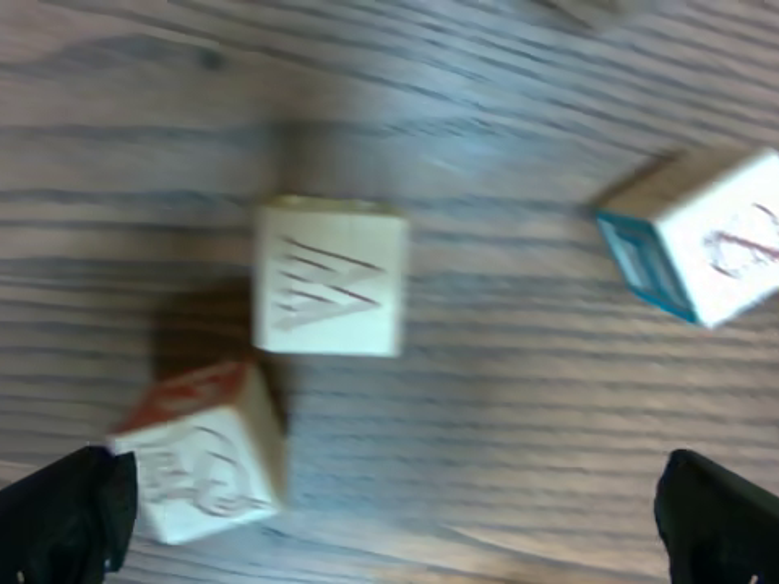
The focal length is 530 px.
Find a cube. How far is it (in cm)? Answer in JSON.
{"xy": [705, 226], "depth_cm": 11.4}
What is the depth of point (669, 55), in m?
0.13
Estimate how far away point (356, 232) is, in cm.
10.8
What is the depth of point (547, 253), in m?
0.14
